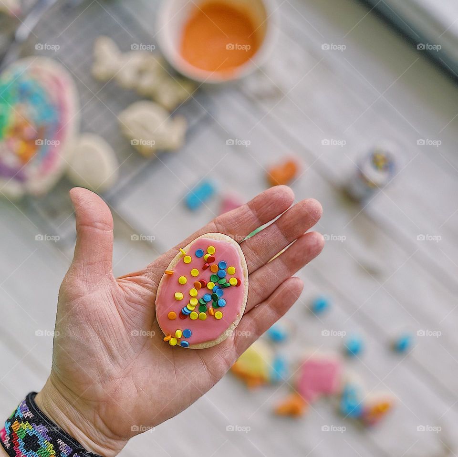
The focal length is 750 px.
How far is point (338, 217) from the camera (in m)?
0.636
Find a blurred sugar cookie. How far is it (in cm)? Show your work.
Location: (152, 128)
Opposite edges: (118, 116), (184, 139)
Apparent span = √((184 - 118)² + (139 - 116)²) = 70 px
Actual span ≈ 5.8 cm
Distance from the camera = focal length × actual span / apparent span = 750 × 5.8 / 70 = 62.1 cm
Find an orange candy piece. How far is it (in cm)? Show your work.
Location: (283, 172)
Opposite edges: (268, 181), (297, 164)
Apparent span = √((297 - 268)² + (181 - 164)²) = 34 px
Actual span ≈ 2.8 cm
Distance from the camera = focal length × actual span / apparent span = 750 × 2.8 / 34 = 61.8 cm
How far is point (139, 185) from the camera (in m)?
0.635
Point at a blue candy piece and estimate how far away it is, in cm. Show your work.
Location: (351, 401)
Opposite edges: (350, 384), (352, 418)
Apparent span = √((352 - 350)² + (418 - 384)²) = 34 px
Actual span ≈ 2.8 cm
Distance from the camera = focal length × actual span / apparent span = 750 × 2.8 / 34 = 61.8 cm
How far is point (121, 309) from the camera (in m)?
0.532
